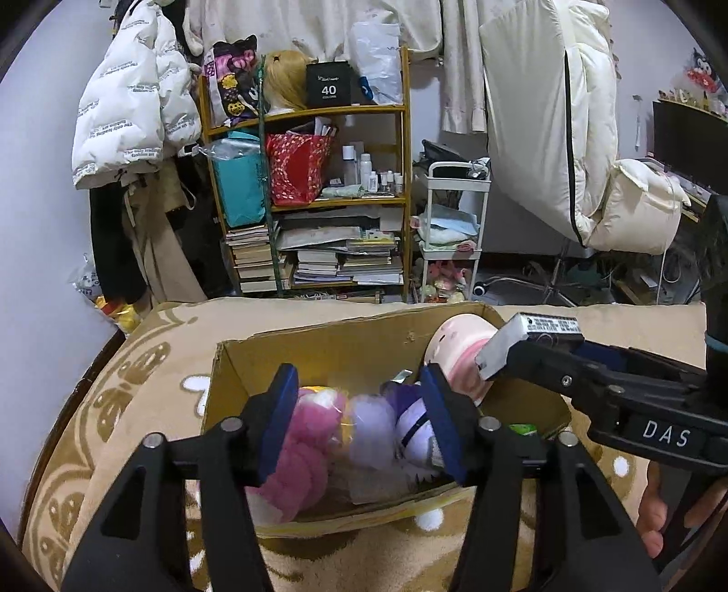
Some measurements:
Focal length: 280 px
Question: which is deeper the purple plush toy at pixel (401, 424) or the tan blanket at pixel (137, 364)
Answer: The tan blanket

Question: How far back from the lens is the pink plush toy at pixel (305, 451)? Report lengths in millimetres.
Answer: About 124 mm

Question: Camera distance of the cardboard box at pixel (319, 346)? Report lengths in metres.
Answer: About 0.23 m

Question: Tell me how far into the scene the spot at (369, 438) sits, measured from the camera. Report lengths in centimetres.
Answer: About 21 cm

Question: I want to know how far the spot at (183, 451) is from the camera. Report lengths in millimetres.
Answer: About 62 mm

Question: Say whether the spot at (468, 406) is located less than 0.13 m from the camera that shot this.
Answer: Yep

